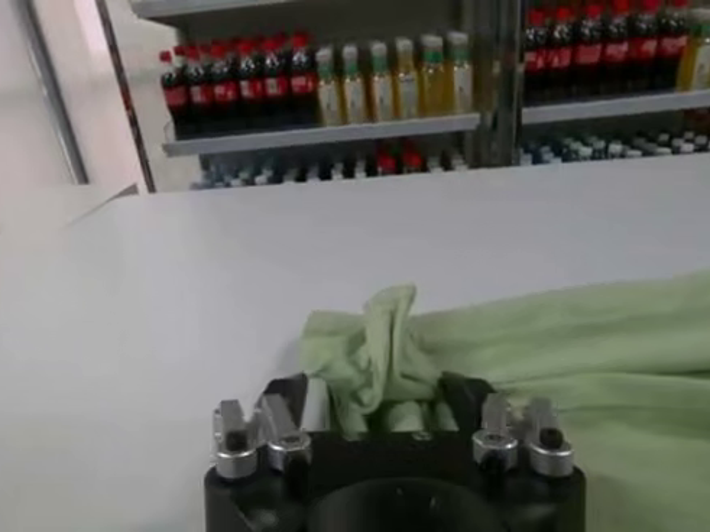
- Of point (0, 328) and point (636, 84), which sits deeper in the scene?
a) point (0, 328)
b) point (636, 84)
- b
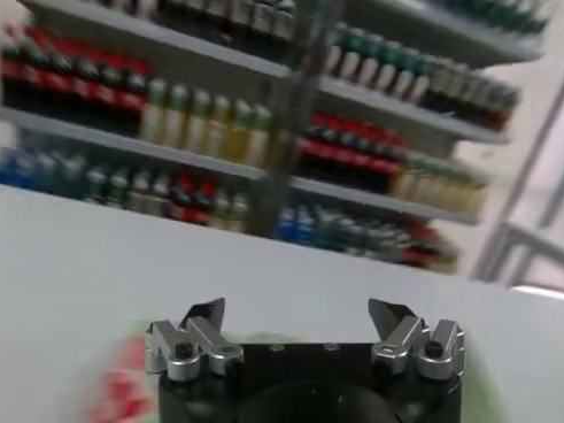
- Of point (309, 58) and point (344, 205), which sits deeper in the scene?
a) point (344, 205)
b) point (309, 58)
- a
